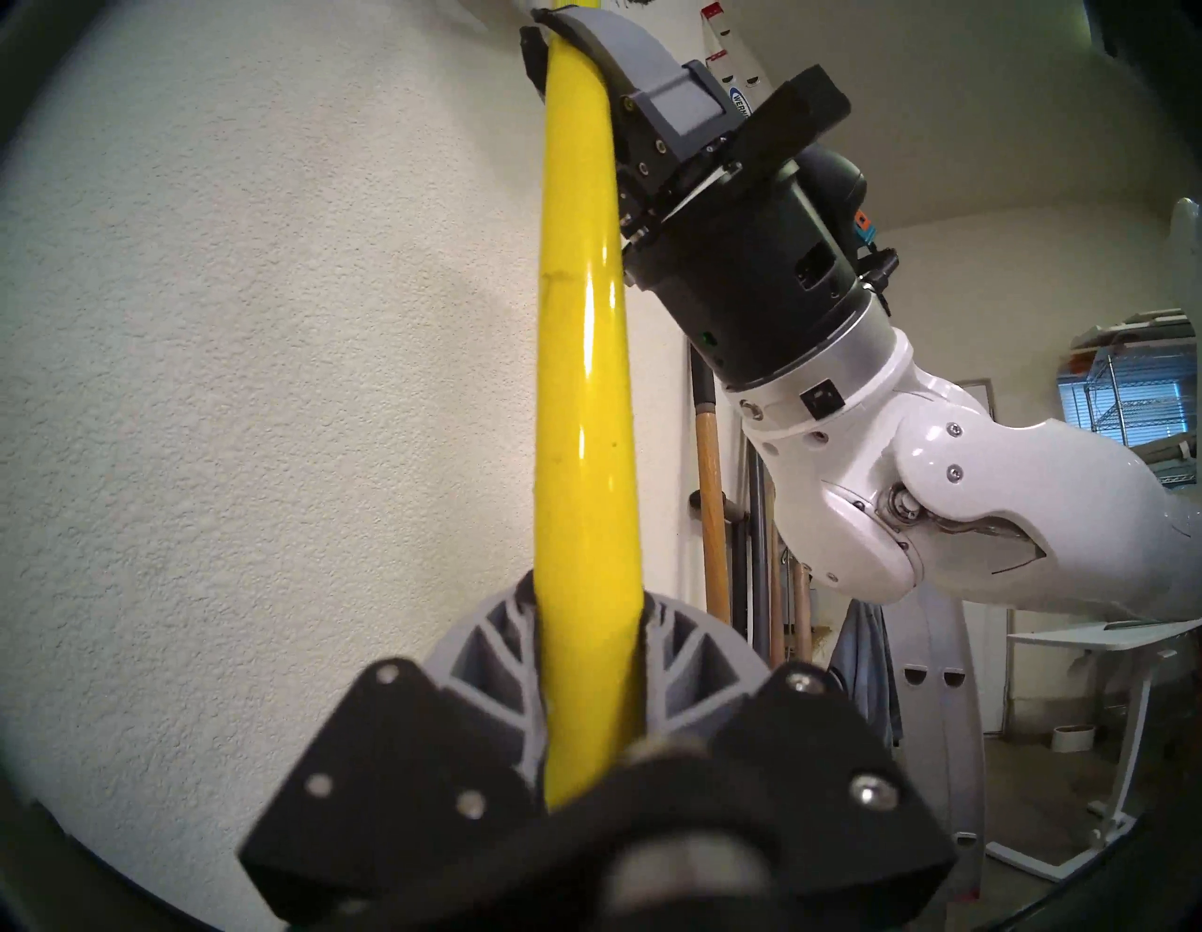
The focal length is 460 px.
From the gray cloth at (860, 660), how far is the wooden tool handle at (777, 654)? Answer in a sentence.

The Euclidean distance from the gray cloth at (860, 660) to the wooden tool handle at (777, 654) measures 21.0 inches.

